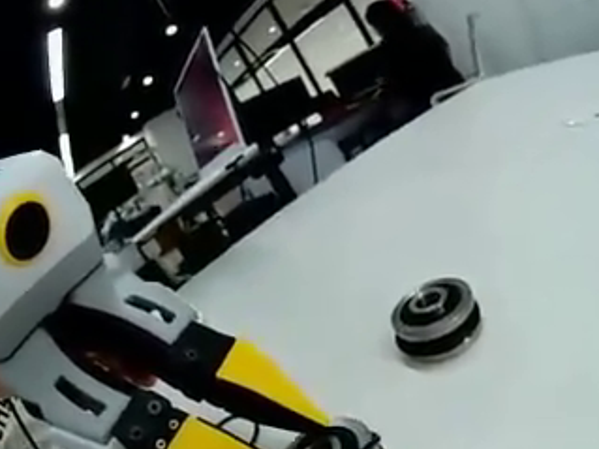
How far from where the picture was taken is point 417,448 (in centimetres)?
12.9

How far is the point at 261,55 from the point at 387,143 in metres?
4.333

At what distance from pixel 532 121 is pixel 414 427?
44.1 cm

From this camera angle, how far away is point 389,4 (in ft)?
7.603

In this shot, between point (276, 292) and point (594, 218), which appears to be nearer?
point (594, 218)

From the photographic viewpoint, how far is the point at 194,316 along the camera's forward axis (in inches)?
6.61

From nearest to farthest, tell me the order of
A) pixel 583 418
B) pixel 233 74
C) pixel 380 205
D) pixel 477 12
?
pixel 583 418
pixel 380 205
pixel 477 12
pixel 233 74

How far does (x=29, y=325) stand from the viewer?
136 mm

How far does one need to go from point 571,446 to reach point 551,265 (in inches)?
4.38

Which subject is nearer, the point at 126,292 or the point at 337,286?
the point at 126,292

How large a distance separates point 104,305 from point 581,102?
550mm

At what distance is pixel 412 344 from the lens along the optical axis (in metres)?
0.170

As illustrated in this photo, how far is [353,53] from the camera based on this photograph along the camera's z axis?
3.742 metres

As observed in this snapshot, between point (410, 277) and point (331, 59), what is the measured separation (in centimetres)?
412.4

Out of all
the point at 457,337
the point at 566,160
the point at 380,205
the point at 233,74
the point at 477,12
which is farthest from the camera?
the point at 233,74

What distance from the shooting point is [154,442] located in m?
0.116

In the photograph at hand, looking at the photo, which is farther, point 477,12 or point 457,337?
point 477,12

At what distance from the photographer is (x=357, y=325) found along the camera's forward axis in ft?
0.761

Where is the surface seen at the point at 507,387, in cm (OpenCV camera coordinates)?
(8.0, 6.3, 13.0)

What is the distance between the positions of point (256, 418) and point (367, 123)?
7.232 feet

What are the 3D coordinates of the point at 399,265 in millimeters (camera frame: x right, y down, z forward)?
(70, 29, 275)

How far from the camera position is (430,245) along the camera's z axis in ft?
0.908

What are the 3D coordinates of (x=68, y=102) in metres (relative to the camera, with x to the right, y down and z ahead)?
(-2.530, -1.342, 3.647)
